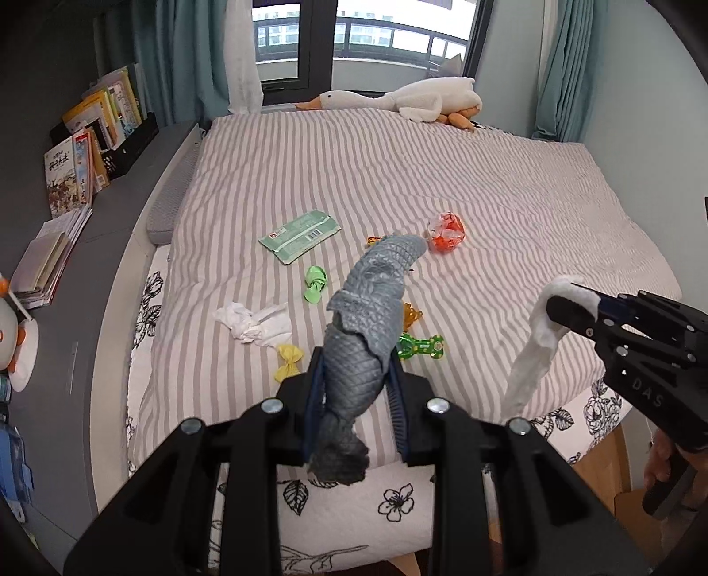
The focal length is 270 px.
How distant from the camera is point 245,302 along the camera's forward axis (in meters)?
0.394

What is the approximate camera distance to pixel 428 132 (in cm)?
85.2

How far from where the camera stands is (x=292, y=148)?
26.62 inches

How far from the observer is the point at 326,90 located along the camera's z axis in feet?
3.394

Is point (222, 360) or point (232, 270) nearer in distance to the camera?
point (222, 360)

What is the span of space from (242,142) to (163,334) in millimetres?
588

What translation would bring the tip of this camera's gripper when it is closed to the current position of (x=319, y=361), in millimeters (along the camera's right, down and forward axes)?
(-14, -5, -23)

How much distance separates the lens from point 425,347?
1.268 ft

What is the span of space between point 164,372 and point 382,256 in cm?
32.3

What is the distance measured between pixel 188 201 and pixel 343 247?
1.239 feet

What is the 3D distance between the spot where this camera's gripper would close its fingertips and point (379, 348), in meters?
0.028

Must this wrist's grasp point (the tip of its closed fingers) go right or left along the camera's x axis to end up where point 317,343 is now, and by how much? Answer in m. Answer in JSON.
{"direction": "left", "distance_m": 0.053}

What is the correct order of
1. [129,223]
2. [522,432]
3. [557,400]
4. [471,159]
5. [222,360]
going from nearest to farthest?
[522,432] → [222,360] → [557,400] → [129,223] → [471,159]

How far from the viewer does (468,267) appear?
1.751 feet

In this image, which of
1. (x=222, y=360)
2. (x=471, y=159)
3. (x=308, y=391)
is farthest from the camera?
(x=471, y=159)

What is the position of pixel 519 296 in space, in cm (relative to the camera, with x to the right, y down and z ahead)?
(34.2, 1.9, 49.4)

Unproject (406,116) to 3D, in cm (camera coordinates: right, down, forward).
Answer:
(19.6, -65.6, 88.9)

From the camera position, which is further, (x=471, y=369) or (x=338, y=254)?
(x=338, y=254)

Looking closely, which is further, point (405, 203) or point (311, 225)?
point (405, 203)

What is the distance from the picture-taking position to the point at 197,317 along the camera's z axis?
1.121ft

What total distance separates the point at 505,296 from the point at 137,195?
89.2 centimetres

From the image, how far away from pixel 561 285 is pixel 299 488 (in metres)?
0.389

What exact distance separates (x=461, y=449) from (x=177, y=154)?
3.071 feet

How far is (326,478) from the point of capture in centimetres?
9.8

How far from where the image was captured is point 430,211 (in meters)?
0.612

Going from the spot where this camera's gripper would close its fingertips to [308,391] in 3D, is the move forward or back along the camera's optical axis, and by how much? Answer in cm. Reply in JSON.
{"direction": "back", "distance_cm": 4.0}

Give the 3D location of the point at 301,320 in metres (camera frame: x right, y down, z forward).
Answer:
(-0.080, 0.048, 0.394)
